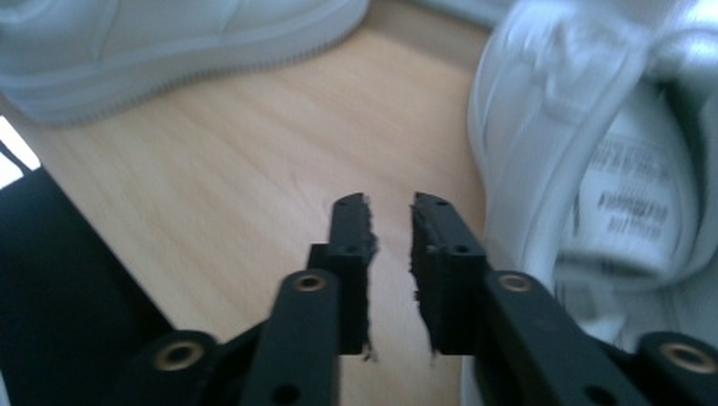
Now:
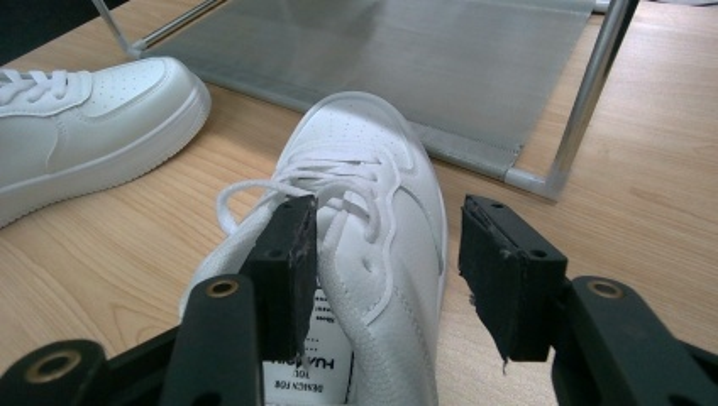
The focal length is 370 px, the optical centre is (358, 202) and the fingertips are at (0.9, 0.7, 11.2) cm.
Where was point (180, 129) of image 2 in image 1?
[346, 14]
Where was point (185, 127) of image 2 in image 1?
[350, 13]
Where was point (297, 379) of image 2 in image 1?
[631, 225]
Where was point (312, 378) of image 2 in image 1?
[647, 225]
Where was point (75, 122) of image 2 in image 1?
out of view
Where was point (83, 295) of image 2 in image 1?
[258, 160]
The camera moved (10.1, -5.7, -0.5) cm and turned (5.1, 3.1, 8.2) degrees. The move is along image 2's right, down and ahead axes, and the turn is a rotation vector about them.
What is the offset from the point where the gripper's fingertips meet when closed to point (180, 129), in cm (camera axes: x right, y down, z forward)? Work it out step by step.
Match in image 1: (346, 14)
Lens distortion: small
With the camera's turn undone = (346, 14) rotated by (-5.1, -3.1, -8.2) degrees = (303, 58)
Shift in x = 303 - 180 = 123 px
Pixels from centre = 303 - 358 = -55 px
Depth = (focal length * move right - pixels from centre * move ahead) / shift = (370 * 10.1 - (-55) * (-0.5)) / 123 = (3737 - 27.5) / 123 = 3709.5 / 123 = 30.2 cm
Right of the camera ~ -14.7 cm
Down from the camera ~ -6.0 cm
Offset = (right, down, depth) - fingertips = (-14.7, -6.0, 30.2) - (0.9, 0.7, 11.2) = (-15.6, -6.7, 19.0) cm
Would closing now pinch that exact spot? no
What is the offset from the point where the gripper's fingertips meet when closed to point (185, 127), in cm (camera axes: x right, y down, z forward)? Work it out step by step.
Match in image 1: (350, 13)
Lens distortion: small
With the camera's turn undone = (350, 13) rotated by (-5.1, -3.1, -8.2) degrees = (307, 56)
Shift in x = 307 - 185 = 122 px
Pixels from centre = 307 - 358 = -51 px
Depth = (focal length * move right - pixels from centre * move ahead) / shift = (370 * 10.1 - (-51) * (-0.5)) / 122 = (3737 - 25.5) / 122 = 3711.5 / 122 = 30.4 cm
Right of the camera = (x - centre x) * depth / focal length = (185 - 358) * 30.4 / 370 = -14.2 cm
Down from the camera = (y - centre y) * depth / focal length = (127 - 202) * 30.4 / 370 = -6.2 cm
Offset = (right, down, depth) - fingertips = (-14.2, -6.2, 30.4) - (0.9, 0.7, 11.2) = (-15.1, -6.9, 19.2) cm
Would closing now pinch that exact spot? no
